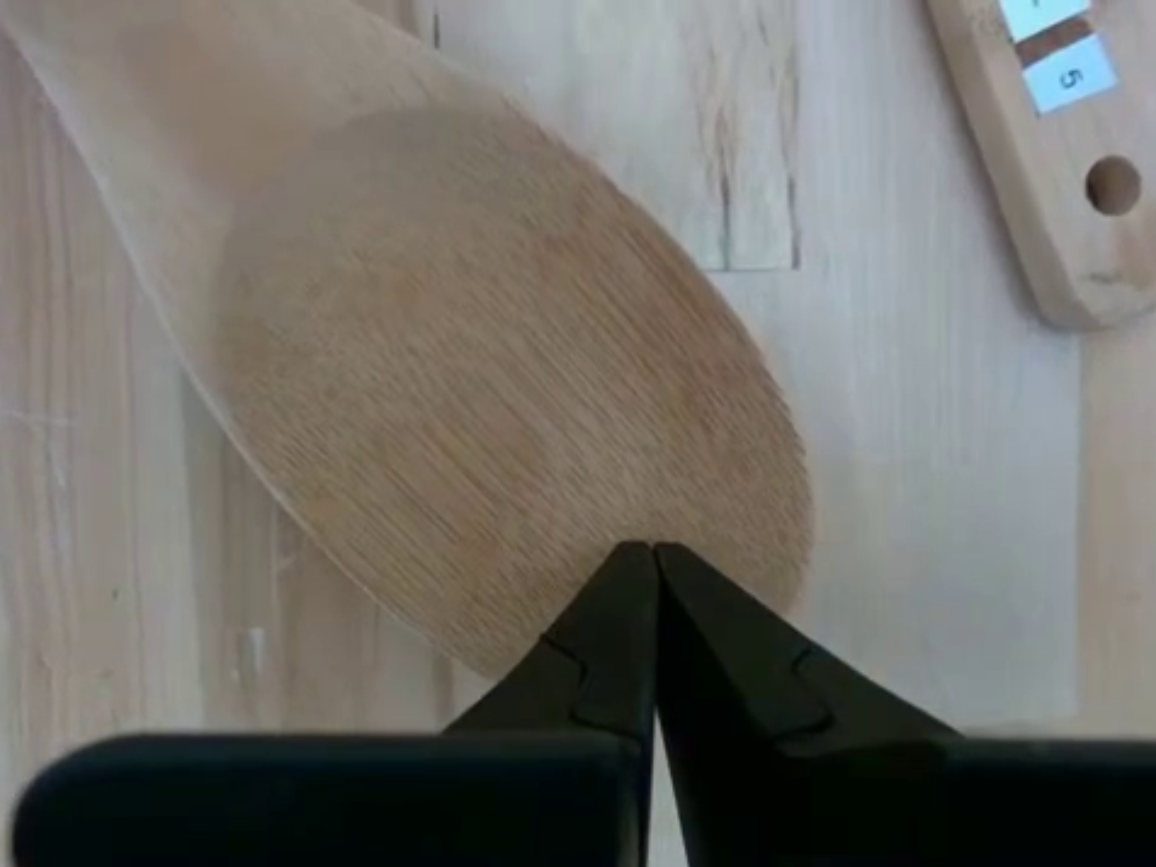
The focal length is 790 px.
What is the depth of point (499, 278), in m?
0.104
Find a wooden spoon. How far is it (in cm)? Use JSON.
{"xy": [508, 392], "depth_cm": 10.6}
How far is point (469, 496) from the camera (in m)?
0.107
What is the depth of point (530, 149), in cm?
10.3
